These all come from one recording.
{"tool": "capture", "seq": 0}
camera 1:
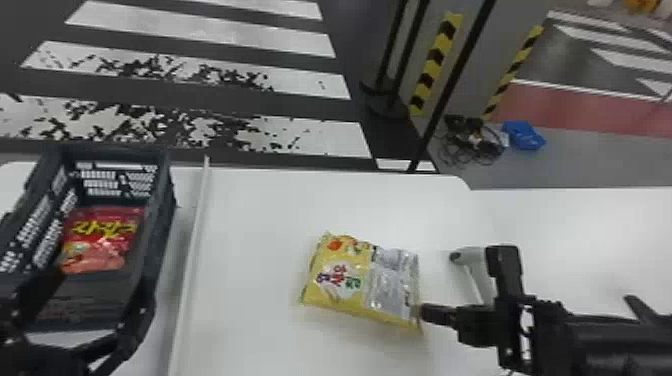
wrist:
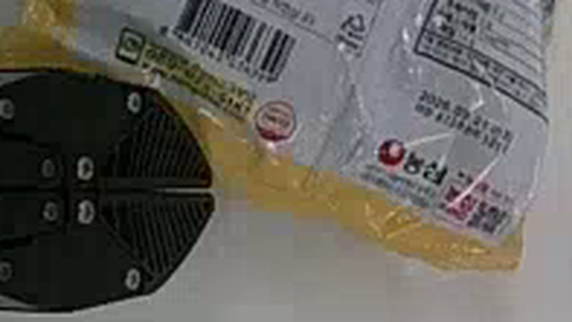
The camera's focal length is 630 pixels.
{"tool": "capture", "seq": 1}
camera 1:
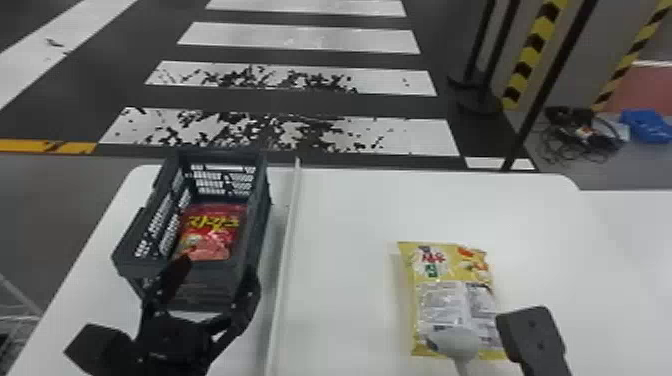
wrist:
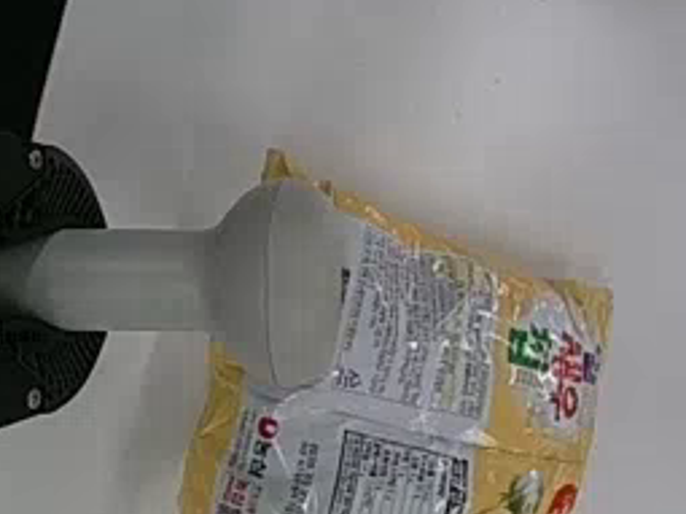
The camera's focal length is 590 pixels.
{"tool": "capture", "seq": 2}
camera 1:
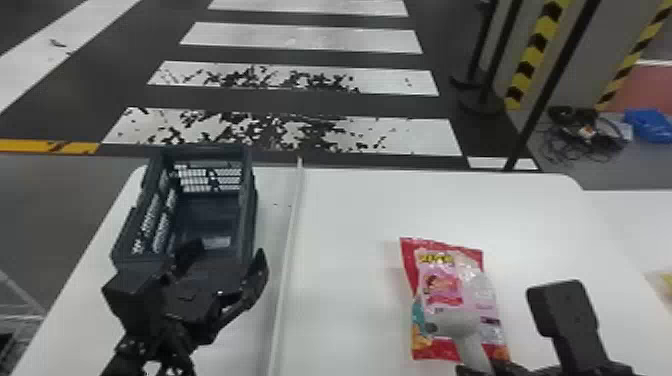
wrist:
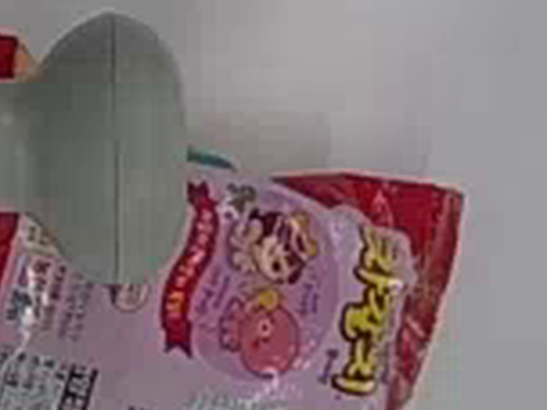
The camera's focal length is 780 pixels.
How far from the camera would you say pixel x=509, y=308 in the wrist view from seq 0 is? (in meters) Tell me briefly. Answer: Somewhere near 0.267 metres.
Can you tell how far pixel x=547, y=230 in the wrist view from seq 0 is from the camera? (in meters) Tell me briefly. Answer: Looks like 0.283 metres.
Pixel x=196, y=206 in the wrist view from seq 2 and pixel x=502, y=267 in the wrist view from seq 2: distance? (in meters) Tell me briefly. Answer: The distance is about 0.255 metres.
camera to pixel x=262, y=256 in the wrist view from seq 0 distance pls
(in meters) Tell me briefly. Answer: Roughly 0.237 metres from the viewpoint.
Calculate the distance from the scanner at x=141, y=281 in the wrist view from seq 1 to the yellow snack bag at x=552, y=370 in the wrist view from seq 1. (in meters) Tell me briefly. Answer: Just about 0.217 metres.
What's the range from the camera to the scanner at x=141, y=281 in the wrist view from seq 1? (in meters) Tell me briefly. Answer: About 0.174 metres.
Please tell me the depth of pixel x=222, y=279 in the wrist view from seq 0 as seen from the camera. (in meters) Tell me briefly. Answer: Estimated at 0.230 metres.
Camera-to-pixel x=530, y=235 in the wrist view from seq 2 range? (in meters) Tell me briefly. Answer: Somewhere near 0.508 metres.
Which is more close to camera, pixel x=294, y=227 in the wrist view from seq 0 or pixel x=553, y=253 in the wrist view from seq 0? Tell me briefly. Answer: Pixel x=294, y=227 in the wrist view from seq 0, it seems.
